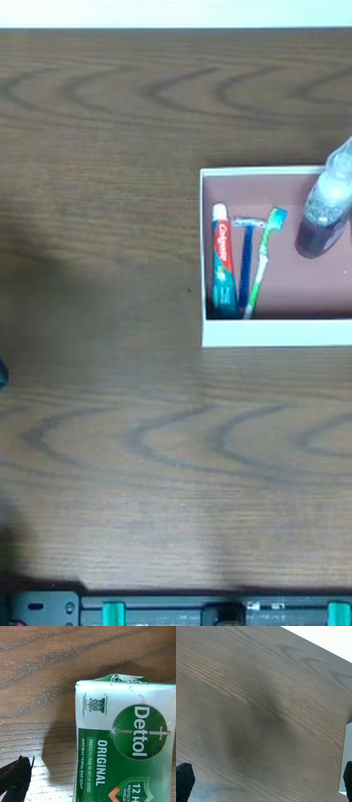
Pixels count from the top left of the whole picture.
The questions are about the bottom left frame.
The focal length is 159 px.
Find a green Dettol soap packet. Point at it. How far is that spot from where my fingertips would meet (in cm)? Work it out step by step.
Where the fingertips would meet: pixel (107, 771), depth ≈ 9.5 cm
Green Dettol soap packet: pixel (127, 738), depth ≈ 7.7 cm
Forward = object depth - fingertip depth = 7.7 - 9.5 = -1.8 cm
Right of the fingertips ≈ 0.9 cm
Down from the fingertips ≈ -2.3 cm
Total distance = sqrt(forward^2 + right^2 + down^2) = sqrt((-1.8)^2 + 0.9^2 + (-2.3)^2) = 3.1 cm
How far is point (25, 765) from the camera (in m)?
0.089
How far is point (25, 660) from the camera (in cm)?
10.6
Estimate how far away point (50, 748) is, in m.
0.109
